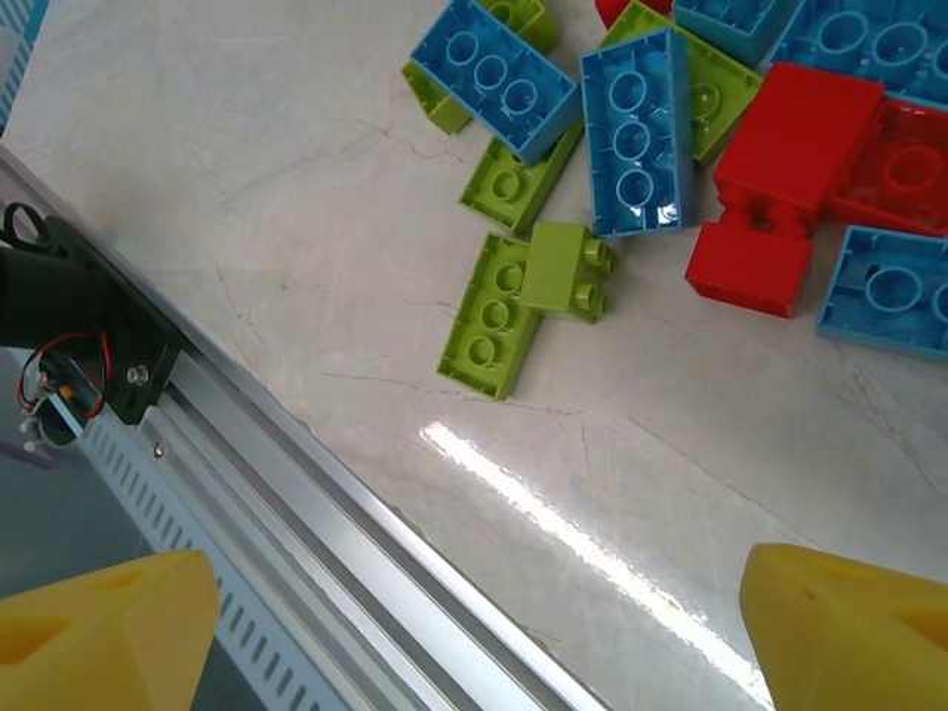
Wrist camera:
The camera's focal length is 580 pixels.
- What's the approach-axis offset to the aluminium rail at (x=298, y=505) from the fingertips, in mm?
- Close to 165 mm.
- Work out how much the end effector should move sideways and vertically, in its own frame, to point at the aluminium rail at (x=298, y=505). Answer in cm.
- To center the aluminium rail at (x=298, y=505) on the tool axis, the gripper moves 9 cm left and 13 cm down.
